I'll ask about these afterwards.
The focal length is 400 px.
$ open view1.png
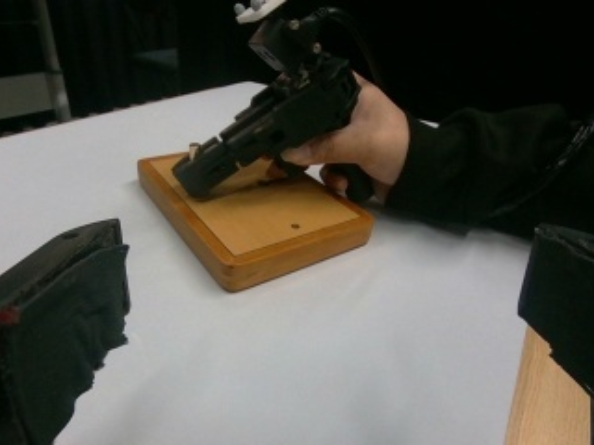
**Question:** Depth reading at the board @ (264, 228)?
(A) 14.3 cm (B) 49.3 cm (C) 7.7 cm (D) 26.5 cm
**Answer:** D

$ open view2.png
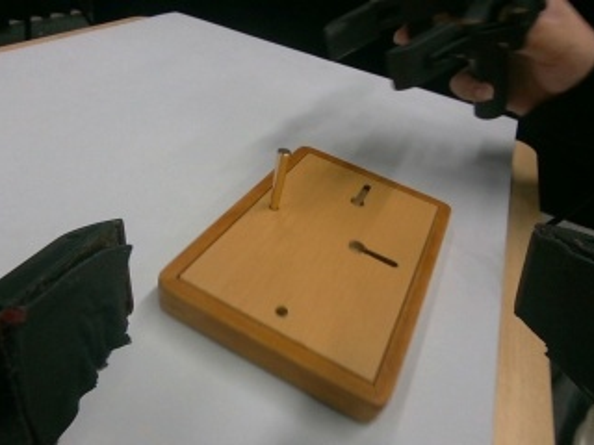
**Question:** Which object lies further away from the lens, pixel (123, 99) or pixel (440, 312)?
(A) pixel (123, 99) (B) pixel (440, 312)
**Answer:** A

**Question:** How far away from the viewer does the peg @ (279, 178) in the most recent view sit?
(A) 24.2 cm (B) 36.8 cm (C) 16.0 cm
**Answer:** A

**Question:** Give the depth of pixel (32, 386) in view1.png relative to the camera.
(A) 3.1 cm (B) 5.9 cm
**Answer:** B

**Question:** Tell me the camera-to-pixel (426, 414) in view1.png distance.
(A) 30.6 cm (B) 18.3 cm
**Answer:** B

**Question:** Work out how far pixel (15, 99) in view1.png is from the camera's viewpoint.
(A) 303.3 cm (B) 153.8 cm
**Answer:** B

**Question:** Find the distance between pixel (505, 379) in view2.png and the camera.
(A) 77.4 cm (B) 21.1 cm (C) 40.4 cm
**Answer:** B

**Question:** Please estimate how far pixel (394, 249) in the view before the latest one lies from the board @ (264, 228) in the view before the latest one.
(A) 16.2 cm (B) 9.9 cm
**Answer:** B

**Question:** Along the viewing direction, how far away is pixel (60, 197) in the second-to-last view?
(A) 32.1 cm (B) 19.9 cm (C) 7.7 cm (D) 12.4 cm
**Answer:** A

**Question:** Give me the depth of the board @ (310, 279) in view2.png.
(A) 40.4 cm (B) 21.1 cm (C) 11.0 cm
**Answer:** B

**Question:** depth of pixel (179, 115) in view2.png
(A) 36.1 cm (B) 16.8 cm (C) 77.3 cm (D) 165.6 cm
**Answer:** A

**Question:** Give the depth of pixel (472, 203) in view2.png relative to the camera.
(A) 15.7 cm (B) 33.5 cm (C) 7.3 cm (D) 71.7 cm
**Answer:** B

